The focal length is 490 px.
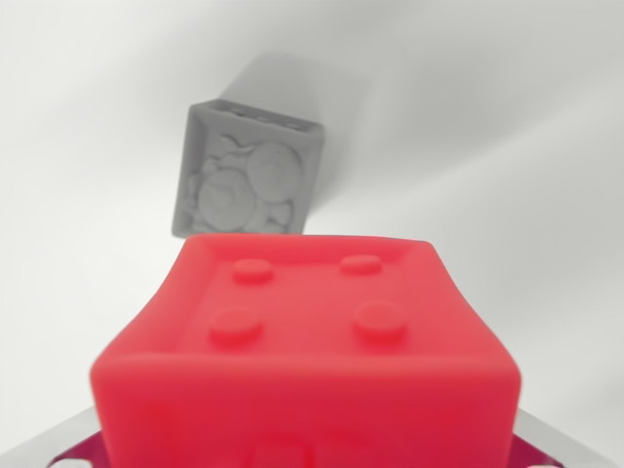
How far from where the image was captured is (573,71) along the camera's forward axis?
0.232 metres

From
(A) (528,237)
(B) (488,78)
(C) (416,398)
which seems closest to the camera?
(C) (416,398)

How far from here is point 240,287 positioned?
0.088 meters

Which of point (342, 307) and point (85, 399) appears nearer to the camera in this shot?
point (342, 307)

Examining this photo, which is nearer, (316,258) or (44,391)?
(316,258)

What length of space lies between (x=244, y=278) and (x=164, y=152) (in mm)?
173

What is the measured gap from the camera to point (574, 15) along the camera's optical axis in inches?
8.85

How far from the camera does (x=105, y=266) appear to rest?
262 mm

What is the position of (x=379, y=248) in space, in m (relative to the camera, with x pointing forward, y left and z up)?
(0.103, -0.012, -0.003)

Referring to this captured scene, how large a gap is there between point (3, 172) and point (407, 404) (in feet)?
0.825

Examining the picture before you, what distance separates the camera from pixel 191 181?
0.645 ft

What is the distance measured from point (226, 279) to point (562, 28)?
0.697ft

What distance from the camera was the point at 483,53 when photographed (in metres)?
0.229

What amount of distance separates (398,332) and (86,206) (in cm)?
22.3

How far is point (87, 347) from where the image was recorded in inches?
10.88

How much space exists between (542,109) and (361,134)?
8.7cm

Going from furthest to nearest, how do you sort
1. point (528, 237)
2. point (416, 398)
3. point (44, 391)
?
1. point (44, 391)
2. point (528, 237)
3. point (416, 398)

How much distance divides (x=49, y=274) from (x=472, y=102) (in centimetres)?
23.3

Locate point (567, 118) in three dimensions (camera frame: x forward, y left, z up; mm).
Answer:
(239, -119, 56)

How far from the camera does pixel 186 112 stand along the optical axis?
237mm

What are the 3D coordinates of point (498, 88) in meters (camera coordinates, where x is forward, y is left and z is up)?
(0.234, -0.084, 0.069)

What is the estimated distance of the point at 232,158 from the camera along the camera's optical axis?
0.196 m

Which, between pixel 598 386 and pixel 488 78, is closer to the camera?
pixel 488 78
